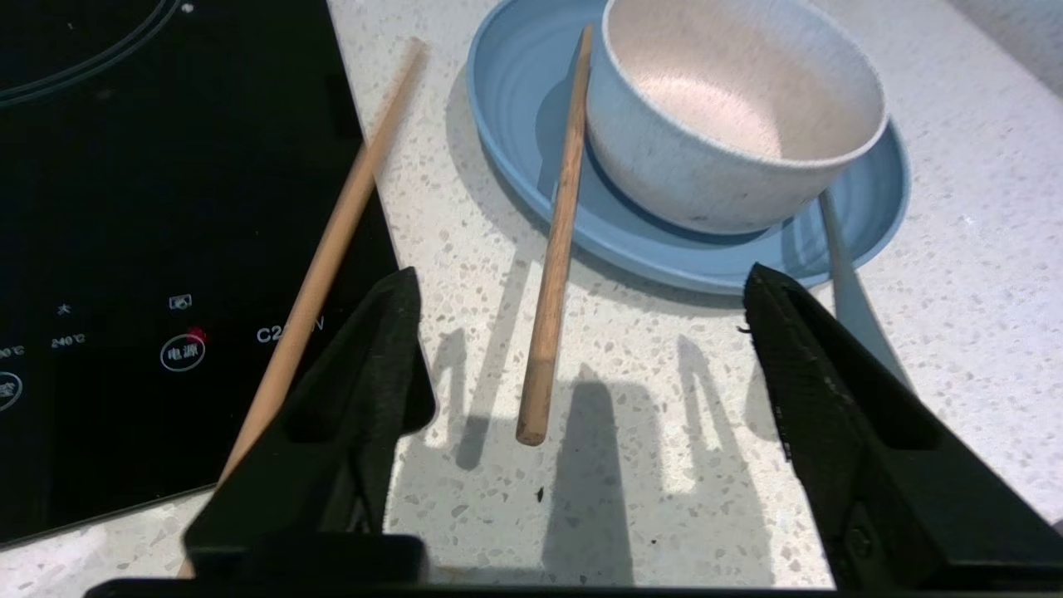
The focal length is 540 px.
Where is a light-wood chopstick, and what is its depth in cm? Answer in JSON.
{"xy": [275, 384], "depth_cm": 16.6}
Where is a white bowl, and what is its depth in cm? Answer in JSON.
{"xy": [736, 98], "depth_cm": 25.8}
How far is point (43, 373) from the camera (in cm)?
16.2
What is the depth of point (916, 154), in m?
0.295
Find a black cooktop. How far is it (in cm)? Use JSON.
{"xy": [183, 135], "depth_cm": 21.7}
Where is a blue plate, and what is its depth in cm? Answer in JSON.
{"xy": [521, 55], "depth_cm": 26.4}
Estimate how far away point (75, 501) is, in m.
0.146
